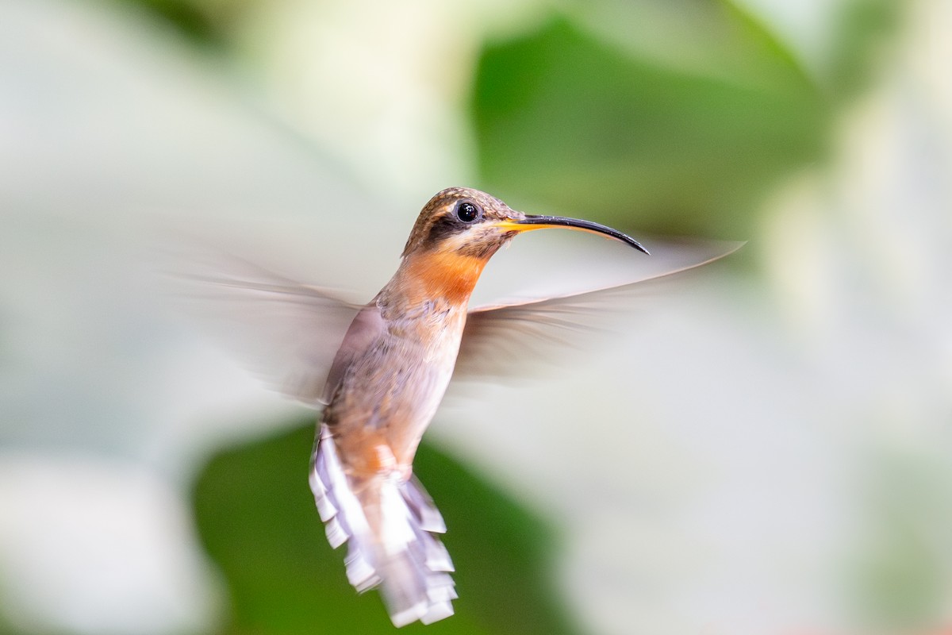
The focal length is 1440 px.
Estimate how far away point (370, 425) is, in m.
0.284
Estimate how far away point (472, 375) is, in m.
0.320
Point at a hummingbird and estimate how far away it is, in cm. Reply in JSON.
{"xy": [406, 386], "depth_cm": 27.6}
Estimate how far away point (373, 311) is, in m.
0.279
